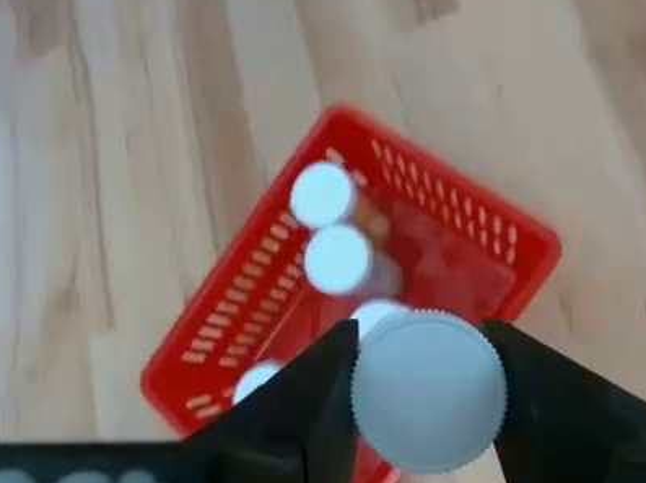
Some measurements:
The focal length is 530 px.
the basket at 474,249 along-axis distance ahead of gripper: 5 inches.
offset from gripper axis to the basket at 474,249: The gripper should go 1 inch right and 1 inch down.
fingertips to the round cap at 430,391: 1 inch.
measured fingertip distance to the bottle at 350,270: 4 inches.
